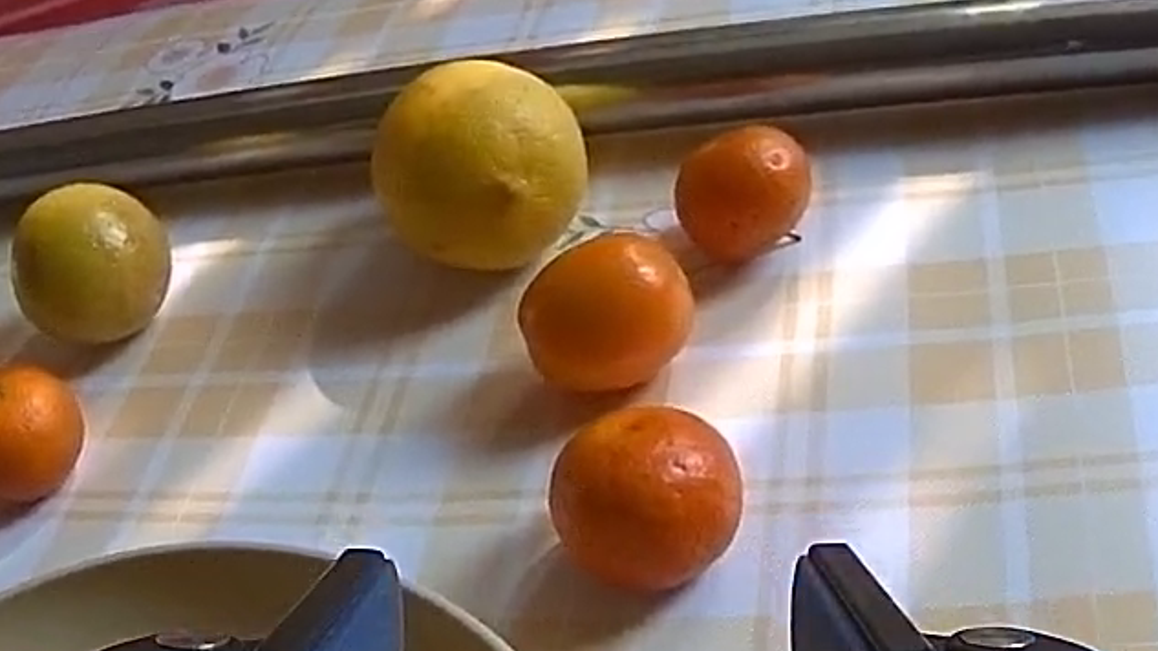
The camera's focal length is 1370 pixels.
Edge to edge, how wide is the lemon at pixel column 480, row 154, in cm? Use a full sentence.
The real-world width of the lemon at pixel column 480, row 154 is close to 5.6 cm.
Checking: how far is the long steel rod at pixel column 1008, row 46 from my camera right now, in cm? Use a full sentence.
The long steel rod at pixel column 1008, row 46 lies at roughly 36.1 cm from the camera.
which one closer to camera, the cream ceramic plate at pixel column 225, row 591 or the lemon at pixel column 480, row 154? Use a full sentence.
Comparing how far the cream ceramic plate at pixel column 225, row 591 and the lemon at pixel column 480, row 154 are from the camera, the nearer is the cream ceramic plate.
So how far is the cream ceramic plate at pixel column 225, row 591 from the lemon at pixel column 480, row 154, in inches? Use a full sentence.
The real-world distance between the cream ceramic plate at pixel column 225, row 591 and the lemon at pixel column 480, row 154 is approximately 5.0 in.
